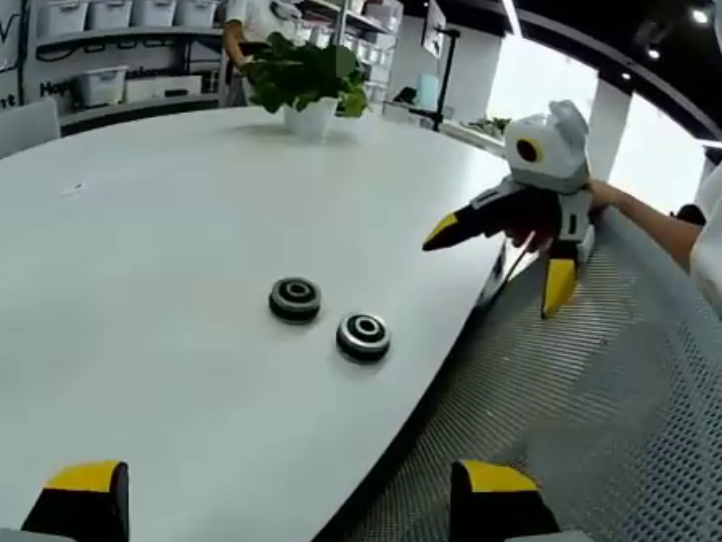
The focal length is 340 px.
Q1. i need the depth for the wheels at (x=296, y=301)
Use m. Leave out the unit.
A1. 0.271

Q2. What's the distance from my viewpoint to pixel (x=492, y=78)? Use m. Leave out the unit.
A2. 4.670

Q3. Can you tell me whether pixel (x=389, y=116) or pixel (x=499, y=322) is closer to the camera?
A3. pixel (x=499, y=322)

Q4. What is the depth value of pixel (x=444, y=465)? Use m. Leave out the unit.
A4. 0.187

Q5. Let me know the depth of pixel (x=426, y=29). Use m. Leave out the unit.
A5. 1.677

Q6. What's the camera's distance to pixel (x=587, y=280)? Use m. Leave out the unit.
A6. 0.248

